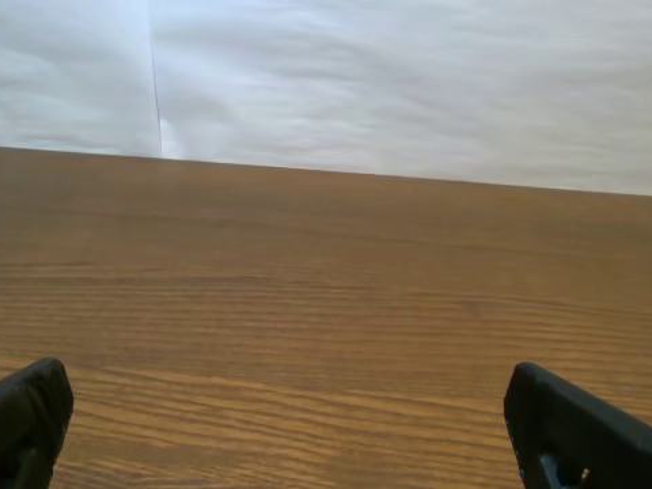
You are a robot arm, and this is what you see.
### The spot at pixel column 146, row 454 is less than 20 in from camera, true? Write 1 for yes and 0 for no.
1

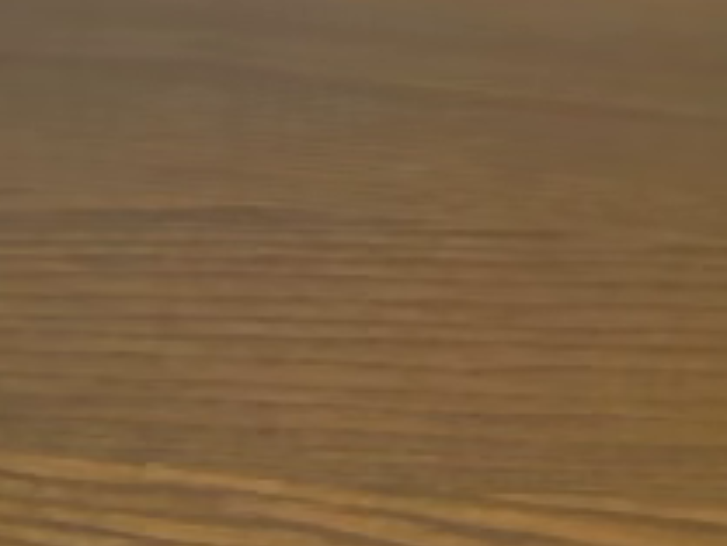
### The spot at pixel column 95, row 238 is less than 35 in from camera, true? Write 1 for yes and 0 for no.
1

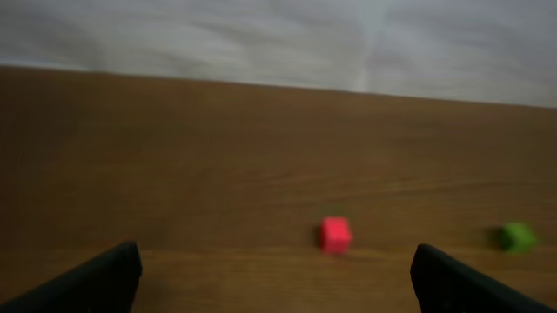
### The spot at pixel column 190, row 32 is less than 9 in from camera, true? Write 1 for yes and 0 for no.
0

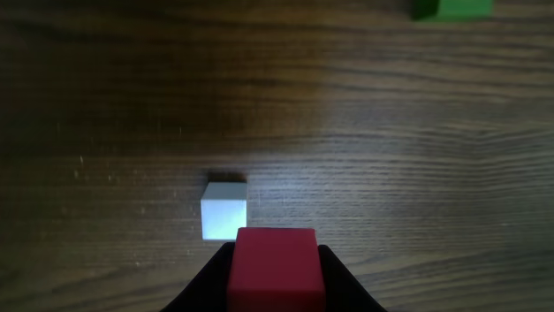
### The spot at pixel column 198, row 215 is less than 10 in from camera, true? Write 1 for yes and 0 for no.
1

